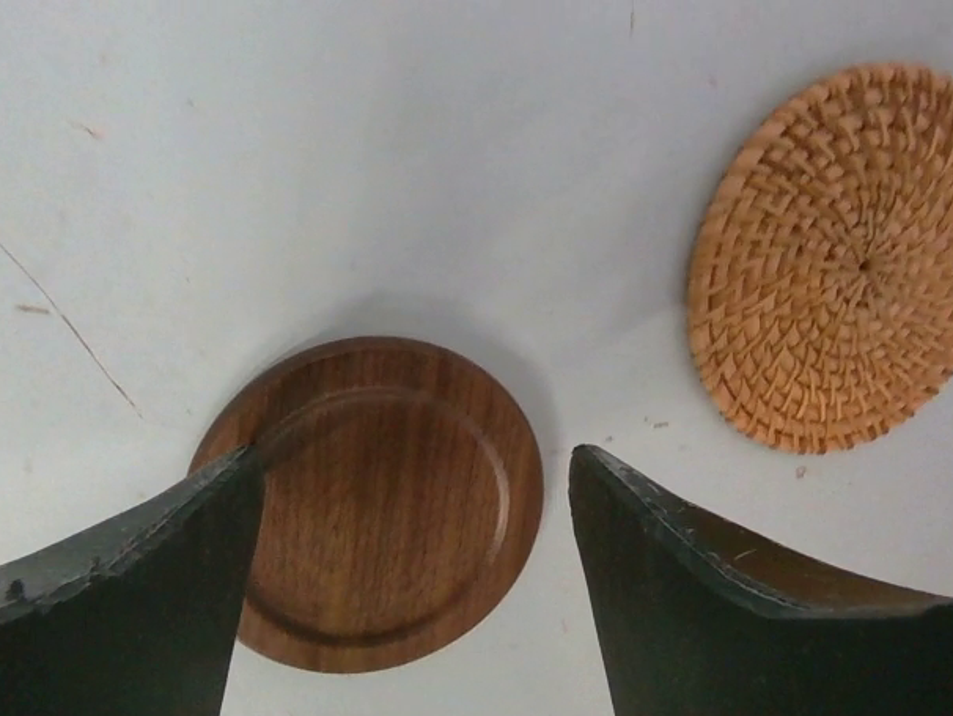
Query: Check whether the woven tan coaster located at (854, 252) lies right of the TCP.
Result: yep
Query: How far must the jaws travel forward to reach the level of the woven tan coaster located at (854, 252) (millimetres)?
Result: 63 millimetres
Query: The dark brown coaster located at (389, 504), left or right of the fingertips, and how much (millimetres)?
Result: 6 millimetres left
